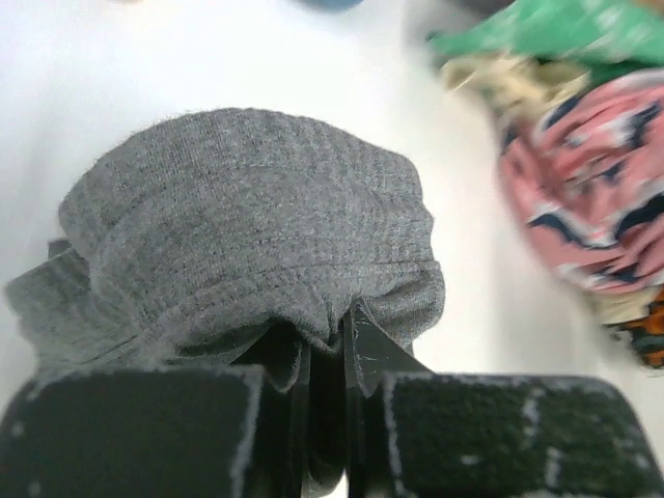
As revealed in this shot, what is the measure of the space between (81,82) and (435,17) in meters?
0.479

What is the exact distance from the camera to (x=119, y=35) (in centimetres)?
41.4

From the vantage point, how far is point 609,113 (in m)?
0.474

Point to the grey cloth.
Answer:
[249, 218]

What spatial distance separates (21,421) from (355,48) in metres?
0.563

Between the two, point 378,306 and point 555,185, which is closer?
point 378,306

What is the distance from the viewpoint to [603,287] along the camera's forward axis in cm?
50.3

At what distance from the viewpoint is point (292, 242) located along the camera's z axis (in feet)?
0.346

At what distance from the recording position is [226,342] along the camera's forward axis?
10.5 centimetres

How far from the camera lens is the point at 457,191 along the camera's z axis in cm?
51.4

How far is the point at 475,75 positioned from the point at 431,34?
10.5 centimetres

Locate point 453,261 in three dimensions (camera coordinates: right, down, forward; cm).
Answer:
(14.3, 0.9, 48.3)

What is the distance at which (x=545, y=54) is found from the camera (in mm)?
485

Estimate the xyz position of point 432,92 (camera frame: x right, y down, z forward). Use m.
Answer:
(0.133, -0.219, 0.545)

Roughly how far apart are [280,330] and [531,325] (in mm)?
477

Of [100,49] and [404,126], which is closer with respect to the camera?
[100,49]

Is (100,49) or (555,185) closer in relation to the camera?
(100,49)

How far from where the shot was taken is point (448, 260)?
18.92 inches
